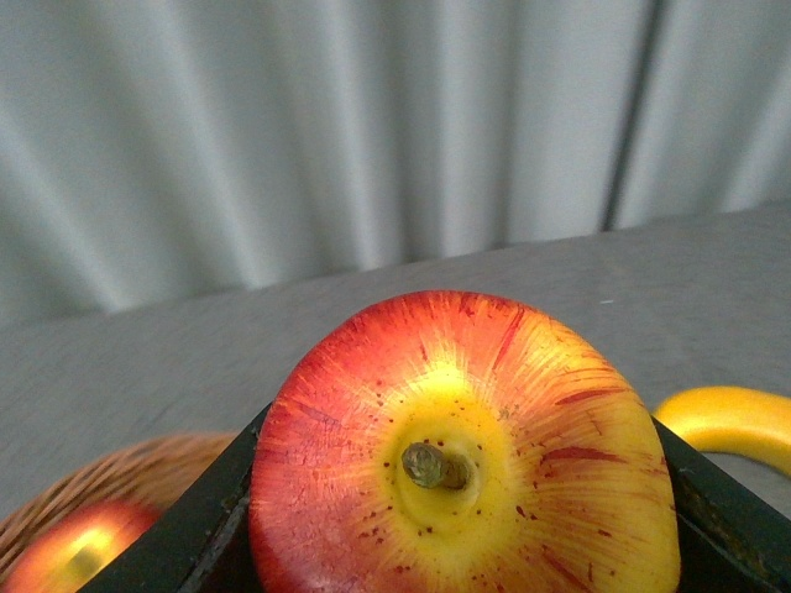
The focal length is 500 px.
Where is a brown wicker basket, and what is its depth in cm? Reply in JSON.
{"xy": [152, 472], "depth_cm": 25.0}
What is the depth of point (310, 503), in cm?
6.6
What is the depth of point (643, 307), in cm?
41.0
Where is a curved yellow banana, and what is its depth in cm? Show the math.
Position in the image: (721, 419)
Edges: (720, 451), (739, 386)
Size in pixels = √((739 − 720)² + (451 − 386)²) = 68 px
Real size ≈ 4.1 cm
Depth = focal length × real size / size in pixels = 500 × 4.1 / 68 = 30.1 cm
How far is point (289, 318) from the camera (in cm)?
43.5
